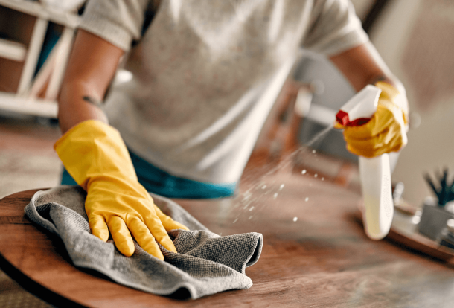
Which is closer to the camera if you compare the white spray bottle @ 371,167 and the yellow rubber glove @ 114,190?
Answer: The yellow rubber glove is closest.
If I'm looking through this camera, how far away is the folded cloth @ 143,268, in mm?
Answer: The folded cloth @ 143,268 sits about 517 millimeters away.
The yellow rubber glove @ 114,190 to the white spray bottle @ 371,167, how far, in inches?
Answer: 17.7 inches or so.
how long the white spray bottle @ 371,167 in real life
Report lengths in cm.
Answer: Approximately 26.5 centimeters.
